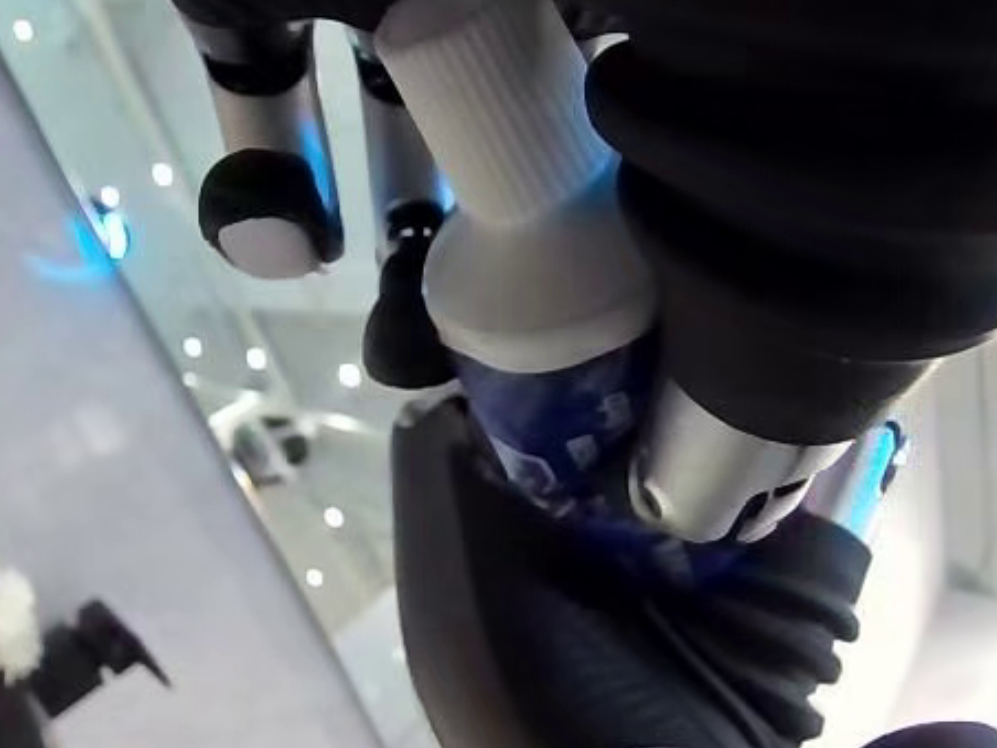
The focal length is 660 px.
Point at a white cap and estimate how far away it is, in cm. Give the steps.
Location: (486, 65)
Endpoints: (420, 128), (574, 46)
Apparent span = √((574 − 420)² + (128 − 46)²) = 174 px
True span ≈ 2.2 cm
Distance = focal length × true span / apparent span = 660 × 2.2 / 174 = 8.3 cm
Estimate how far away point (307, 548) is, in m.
0.616
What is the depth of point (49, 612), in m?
0.475
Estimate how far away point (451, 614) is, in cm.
14.8
